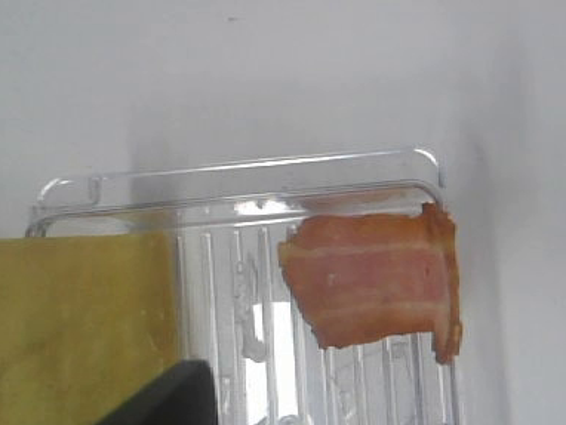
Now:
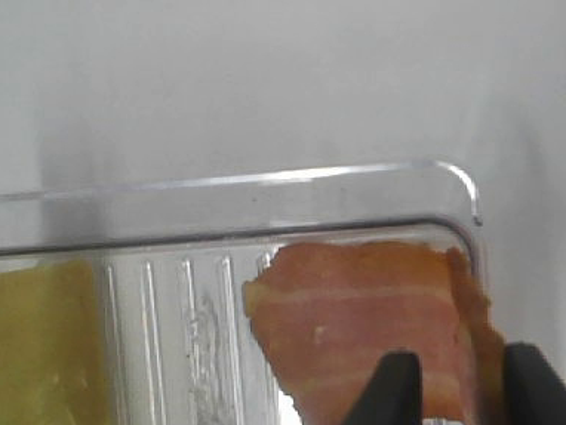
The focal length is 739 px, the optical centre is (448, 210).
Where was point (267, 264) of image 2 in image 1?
[294, 231]
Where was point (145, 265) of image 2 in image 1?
[206, 234]
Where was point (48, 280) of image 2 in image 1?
[137, 243]
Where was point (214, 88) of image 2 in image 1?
[255, 103]
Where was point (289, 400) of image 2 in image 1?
[309, 327]
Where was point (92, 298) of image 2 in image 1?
[165, 256]
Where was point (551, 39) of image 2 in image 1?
[492, 65]
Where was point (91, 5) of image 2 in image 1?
[166, 47]
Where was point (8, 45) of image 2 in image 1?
[104, 75]
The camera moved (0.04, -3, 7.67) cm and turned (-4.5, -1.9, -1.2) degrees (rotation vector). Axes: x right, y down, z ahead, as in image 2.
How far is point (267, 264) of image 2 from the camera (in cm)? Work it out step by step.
Same point in image 1: (294, 231)
Lens distortion: small
Without the rotation = (294, 231) rotated by (4.5, 1.9, 1.2) degrees = (319, 170)
Disparity in y = 170 - 264 = -94 px
Pixels from centre = 170 - 210 = -40 px
Depth = (focal length × move down - pixels from centre × move ahead) / disparity = (739 × (-3) - (-40) × 7.67) / (-94) = (-2217 - (-306.8)) / (-94) = -1910.2 / (-94) = 20.3 cm
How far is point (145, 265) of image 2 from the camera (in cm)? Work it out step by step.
Same point in image 1: (206, 234)
Lens distortion: small
Without the rotation = (206, 234) rotated by (4.5, 1.9, 1.2) degrees = (233, 171)
Disparity in y = 171 - 265 = -94 px
Pixels from centre = 171 - 210 = -39 px
Depth = (focal length × move down - pixels from centre × move ahead) / disparity = (739 × (-3) - (-39) × 7.67) / (-94) = (-2217 - (-299.13)) / (-94) = -1917.87 / (-94) = 20.4 cm
